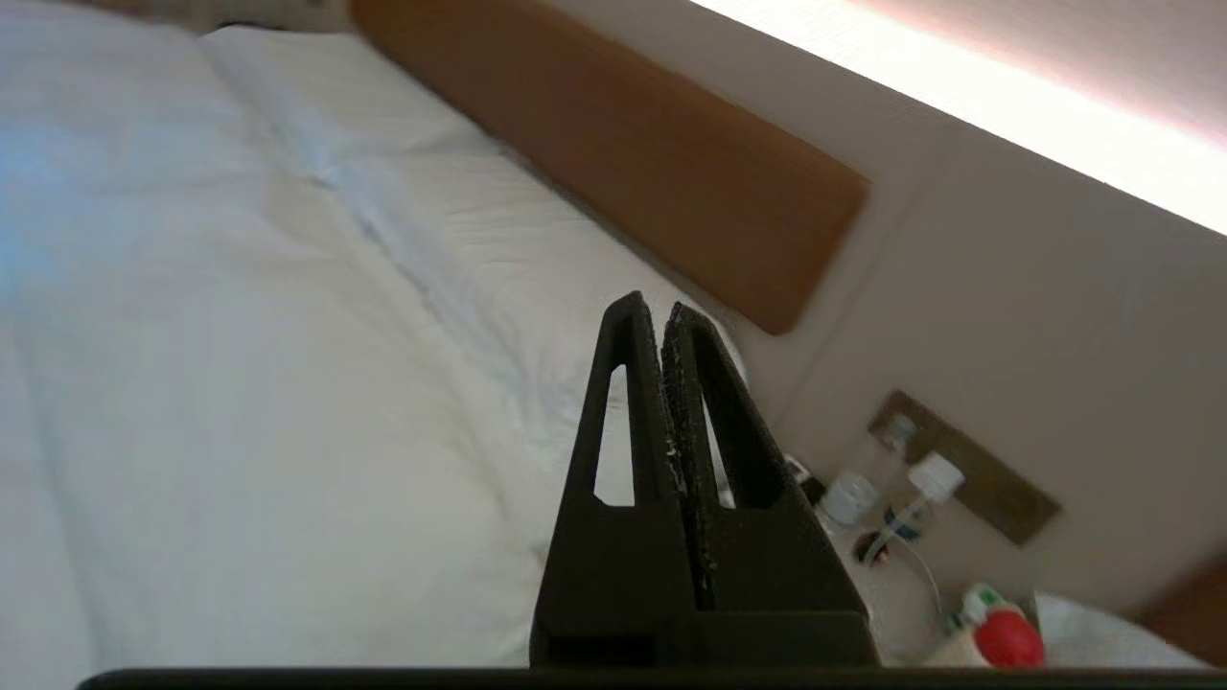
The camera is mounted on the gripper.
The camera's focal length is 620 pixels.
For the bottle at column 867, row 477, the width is 0.072m.
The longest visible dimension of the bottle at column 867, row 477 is 0.211m.
